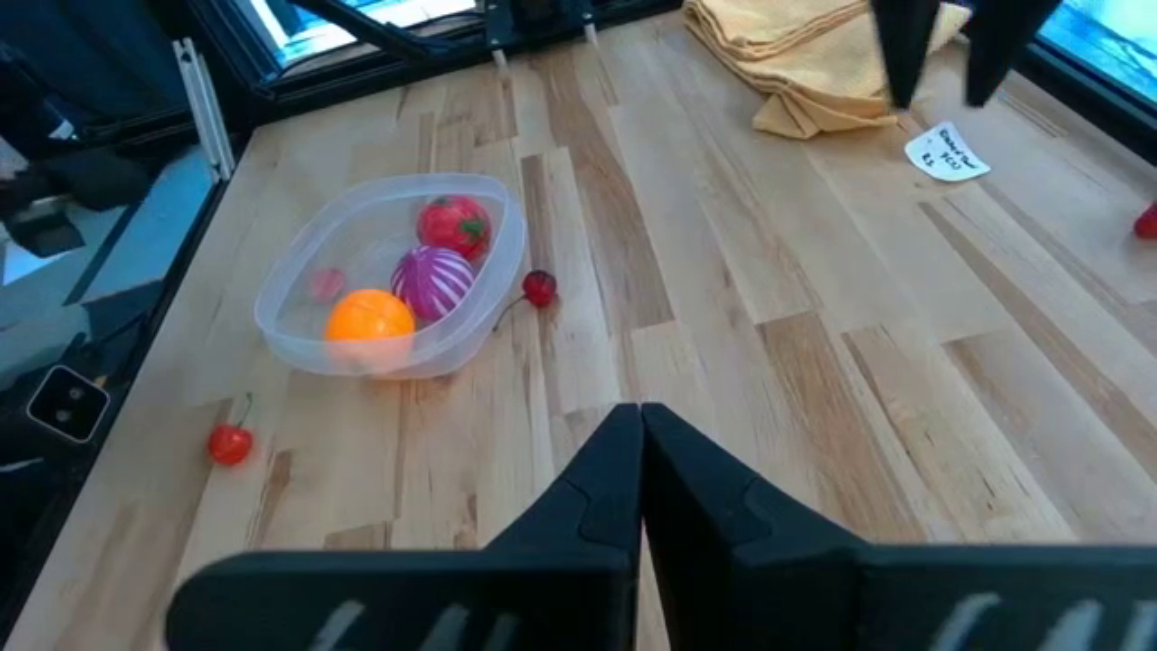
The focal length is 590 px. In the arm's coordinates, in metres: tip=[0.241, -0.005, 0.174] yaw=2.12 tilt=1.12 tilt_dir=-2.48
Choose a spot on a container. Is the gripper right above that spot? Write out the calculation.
Container: at (358, 235)
Going straight down, the gripper lands: below the image
Offset right in the image ≈ -0.234 m
Offset up in the image ≈ 0.310 m
Image right, in the arm's axes = (cos(yaw), sin(yaw)) = (cos(2.12), sin(2.12)) = (-0.522, 0.853)
Image up, in the arm's axes = (-sin(yaw), cos(yaw)) = (-0.853, -0.522)
Move = offset right × image right + offset up × image up = -0.234 × (-0.522, 0.853) + 0.310 × (-0.853, -0.522) = (-0.142, -0.361) m
Target = tip + move = (0.241, -0.005) + (-0.142, -0.361) = (0.099, -0.366) m
Length of the move = √((-0.142)² + (-0.361)²) = 0.388 m
Lined up (within 0.02 m)? 0.388 ≥ 0.02, so no
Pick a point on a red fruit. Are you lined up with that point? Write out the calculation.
Red fruit: at (452, 219)
Going straight down, the gripper lands: below the image
Offset right in the image ≈ -0.141 m
Offset up in the image ≈ 0.280 m
Image right, in the arm's axes = (cos(yaw), sin(yaw)) = (cos(2.12), sin(2.12)) = (-0.522, 0.853)
Image up, in the arm's axes = (-sin(yaw), cos(yaw)) = (-0.853, -0.522)
Move = offset right × image right + offset up × image up = -0.141 × (-0.522, 0.853) + 0.280 × (-0.853, -0.522) = (-0.165, -0.266) m
Target = tip + move = (0.241, -0.005) + (-0.165, -0.266) = (0.076, -0.271) m
Length of the move = √((-0.165)² + (-0.266)²) = 0.313 m
Lined up (within 0.02 m)? 0.313 ≥ 0.02, so no
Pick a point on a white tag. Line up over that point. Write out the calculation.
White tag: at (937, 152)
Going straight down, the gripper lands: below the image
Offset right in the image ≈ 0.207 m
Offset up in the image ≈ 0.323 m
Image right, in the arm's axes = (cos(yaw), sin(yaw)) = (cos(2.12), sin(2.12)) = (-0.522, 0.853)
Image up, in the arm's axes = (-sin(yaw), cos(yaw)) = (-0.853, -0.522)
Move = offset right × image right + offset up × image up = 0.207 × (-0.522, 0.853) + 0.323 × (-0.853, -0.522) = (-0.384, 0.008) m
Target = tip + move = (0.241, -0.005) + (-0.384, 0.008) = (-0.143, 0.003) m
Length of the move = √((-0.384)² + 0.008²) = 0.384 m
Already lined up (within 0.02 m)? 0.384 ≥ 0.02, so no
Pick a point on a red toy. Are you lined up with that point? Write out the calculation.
Red toy: at (230, 440)
Going straight down, the gripper lands: below the image
Offset right in the image ≈ -0.275 m
Offset up in the image ≈ 0.133 m
Image right, in the arm's axes = (cos(yaw), sin(yaw)) = (cos(2.12), sin(2.12)) = (-0.522, 0.853)
Image up, in the arm's axes = (-sin(yaw), cos(yaw)) = (-0.853, -0.522)
Move = offset right × image right + offset up × image up = -0.275 × (-0.522, 0.853) + 0.133 × (-0.853, -0.522) = (0.030, -0.304) m
Target = tip + move = (0.241, -0.005) + (0.030, -0.304) = (0.271, -0.309) m
Length of the move = √(0.030² + (-0.304)²) = 0.305 m
Lined up (within 0.02 m)? 0.305 ≥ 0.02, so no
